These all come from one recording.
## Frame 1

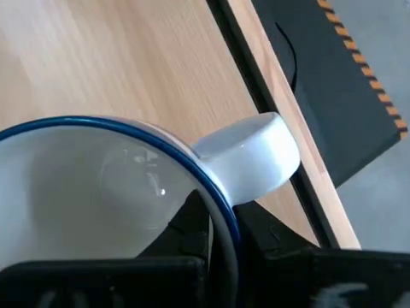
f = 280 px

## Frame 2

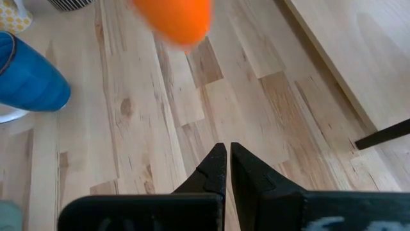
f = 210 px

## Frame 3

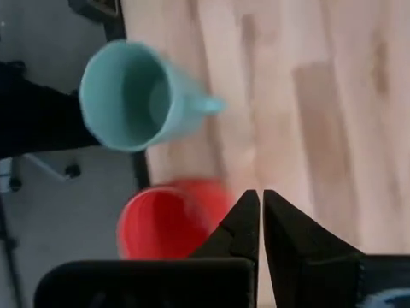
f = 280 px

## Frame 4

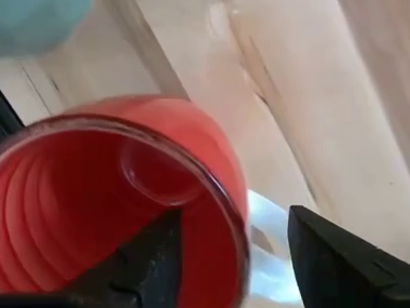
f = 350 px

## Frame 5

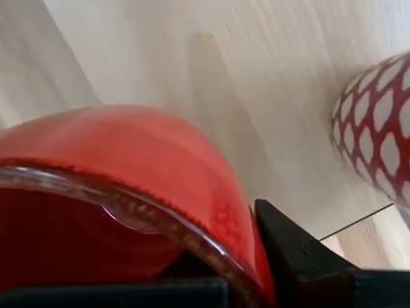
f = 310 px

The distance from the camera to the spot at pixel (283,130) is 18.3 cm.
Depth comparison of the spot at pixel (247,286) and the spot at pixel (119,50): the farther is the spot at pixel (119,50).
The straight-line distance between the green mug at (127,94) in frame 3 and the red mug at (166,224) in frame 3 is 13.3 cm.
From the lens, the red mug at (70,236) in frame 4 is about 13.6 cm away.
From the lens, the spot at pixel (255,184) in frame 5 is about 18.8 cm away.
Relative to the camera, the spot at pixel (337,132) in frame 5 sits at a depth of 16.9 cm.
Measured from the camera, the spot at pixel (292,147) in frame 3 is 28.3 cm away.
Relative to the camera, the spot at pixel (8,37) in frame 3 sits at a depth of 150.2 cm.
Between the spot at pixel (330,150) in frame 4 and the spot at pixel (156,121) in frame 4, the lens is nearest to the spot at pixel (156,121) in frame 4.
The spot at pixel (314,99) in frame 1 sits 106.1 cm from the camera.
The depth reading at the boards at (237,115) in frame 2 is 28.1 cm.
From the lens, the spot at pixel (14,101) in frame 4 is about 20.4 cm away.
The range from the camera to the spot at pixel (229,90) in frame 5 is 17.7 cm.
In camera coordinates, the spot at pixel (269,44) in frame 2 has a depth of 31.4 cm.
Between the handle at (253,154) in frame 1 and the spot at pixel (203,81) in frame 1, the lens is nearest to the handle at (253,154) in frame 1.
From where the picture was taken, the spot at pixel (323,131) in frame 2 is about 25.5 cm away.
